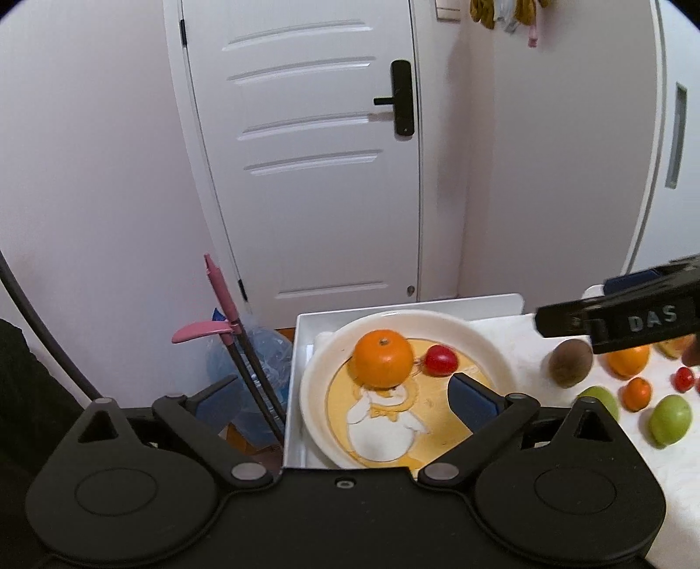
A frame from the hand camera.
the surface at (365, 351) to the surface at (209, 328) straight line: 29.4 centimeters
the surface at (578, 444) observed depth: 6.0 centimeters
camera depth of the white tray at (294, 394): 27.6 centimeters
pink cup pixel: not found
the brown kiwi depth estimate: 27.5 centimeters
